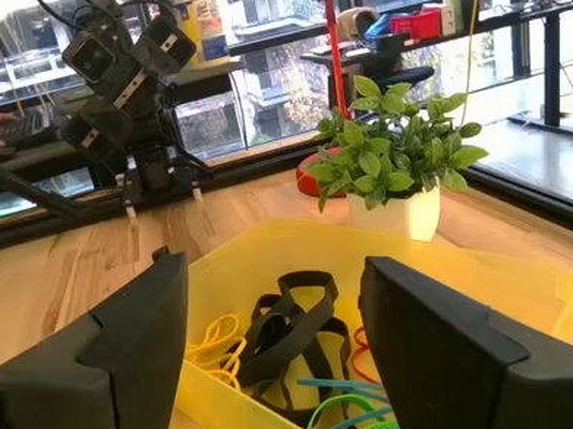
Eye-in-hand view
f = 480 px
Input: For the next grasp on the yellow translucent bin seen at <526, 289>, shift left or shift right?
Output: right
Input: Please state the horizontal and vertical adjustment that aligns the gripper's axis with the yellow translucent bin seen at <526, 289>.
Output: 18.6 centimetres right and 12.1 centimetres down
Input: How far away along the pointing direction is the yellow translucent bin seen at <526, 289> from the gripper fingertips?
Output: 18.0 centimetres
